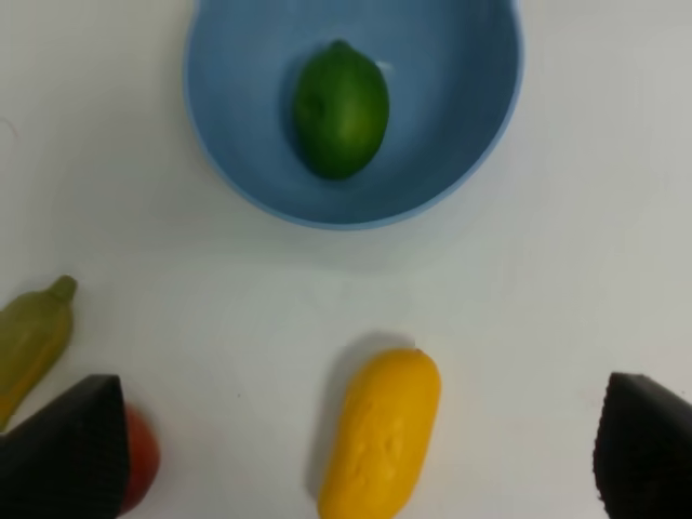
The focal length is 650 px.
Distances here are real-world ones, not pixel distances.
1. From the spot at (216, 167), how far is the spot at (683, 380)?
Best guess: 30.8 cm.
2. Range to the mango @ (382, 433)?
Its depth is about 37.1 cm.
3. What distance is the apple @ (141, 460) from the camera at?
Its depth is about 39.6 cm.
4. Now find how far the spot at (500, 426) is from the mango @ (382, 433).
That's roughly 8.5 cm.
